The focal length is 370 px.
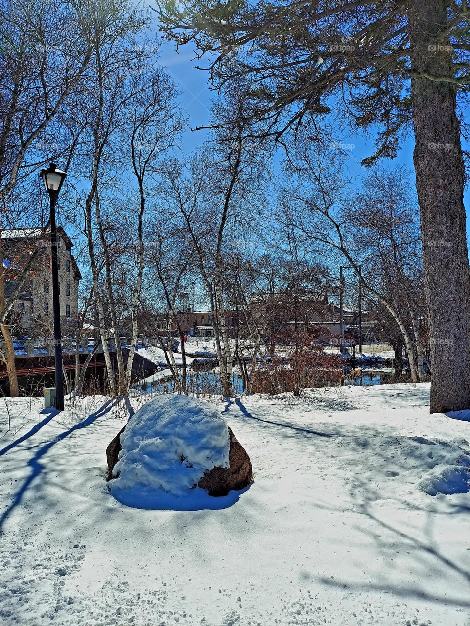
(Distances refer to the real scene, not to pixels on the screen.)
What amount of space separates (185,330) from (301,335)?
47.4 meters

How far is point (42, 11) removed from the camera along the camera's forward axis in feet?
24.7

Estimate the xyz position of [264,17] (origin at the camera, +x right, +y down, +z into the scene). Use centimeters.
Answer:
(45, -451, 566)

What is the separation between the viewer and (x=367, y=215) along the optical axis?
559 inches

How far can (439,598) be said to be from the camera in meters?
2.02

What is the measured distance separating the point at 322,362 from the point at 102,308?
6.84 meters

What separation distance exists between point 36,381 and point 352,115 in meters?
17.4

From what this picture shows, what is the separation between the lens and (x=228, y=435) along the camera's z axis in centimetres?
372

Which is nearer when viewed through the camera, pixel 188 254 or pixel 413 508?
pixel 413 508

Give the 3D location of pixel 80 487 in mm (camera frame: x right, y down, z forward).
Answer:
(-1421, 1601, 3406)

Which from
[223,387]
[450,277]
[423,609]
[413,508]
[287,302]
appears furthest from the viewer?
[287,302]

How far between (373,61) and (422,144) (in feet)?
4.77

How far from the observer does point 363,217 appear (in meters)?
14.2

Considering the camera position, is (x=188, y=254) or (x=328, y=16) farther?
(x=188, y=254)

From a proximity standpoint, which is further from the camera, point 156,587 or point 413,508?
point 413,508

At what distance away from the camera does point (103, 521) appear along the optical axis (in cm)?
286

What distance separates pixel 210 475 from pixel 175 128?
10.5m

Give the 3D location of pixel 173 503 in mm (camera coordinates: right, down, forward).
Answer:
(-521, 1622, 3150)

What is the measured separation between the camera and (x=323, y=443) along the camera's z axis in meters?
4.98

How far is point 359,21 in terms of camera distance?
20.7 ft

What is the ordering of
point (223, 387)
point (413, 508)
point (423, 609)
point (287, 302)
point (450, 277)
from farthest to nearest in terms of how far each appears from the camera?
1. point (287, 302)
2. point (223, 387)
3. point (450, 277)
4. point (413, 508)
5. point (423, 609)

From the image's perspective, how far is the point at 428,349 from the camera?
1791 centimetres

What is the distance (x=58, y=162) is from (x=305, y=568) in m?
10.7
